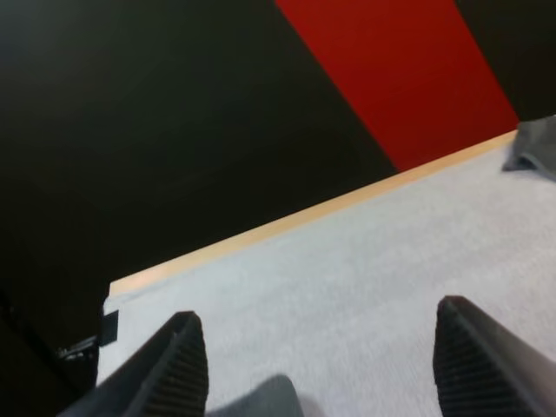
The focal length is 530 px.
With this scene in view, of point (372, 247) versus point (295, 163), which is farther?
point (295, 163)

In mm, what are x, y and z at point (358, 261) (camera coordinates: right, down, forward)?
(97, 61, 750)

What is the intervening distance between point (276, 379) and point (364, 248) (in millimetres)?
239

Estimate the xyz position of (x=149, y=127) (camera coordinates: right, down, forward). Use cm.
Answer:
(-27.2, -17.6, 103.1)

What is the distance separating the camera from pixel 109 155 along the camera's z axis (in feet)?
3.449

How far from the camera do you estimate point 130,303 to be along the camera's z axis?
831mm

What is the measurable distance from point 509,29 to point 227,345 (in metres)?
0.839

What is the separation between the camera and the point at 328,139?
3.659 ft

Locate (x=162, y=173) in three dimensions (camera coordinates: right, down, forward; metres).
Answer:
(-0.260, -0.091, 1.085)

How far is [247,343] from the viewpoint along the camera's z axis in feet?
2.260

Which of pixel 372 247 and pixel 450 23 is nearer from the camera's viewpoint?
pixel 372 247

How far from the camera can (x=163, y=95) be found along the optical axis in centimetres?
100.0

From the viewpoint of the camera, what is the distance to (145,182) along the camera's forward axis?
109.3cm

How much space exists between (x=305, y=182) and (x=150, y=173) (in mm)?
328

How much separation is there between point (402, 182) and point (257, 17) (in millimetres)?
398

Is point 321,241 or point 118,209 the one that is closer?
point 321,241

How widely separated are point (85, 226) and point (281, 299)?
0.582m

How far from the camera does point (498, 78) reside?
3.667 feet

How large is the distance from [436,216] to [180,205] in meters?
0.576

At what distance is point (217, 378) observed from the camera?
65.6cm

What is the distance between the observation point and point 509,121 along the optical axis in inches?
46.39
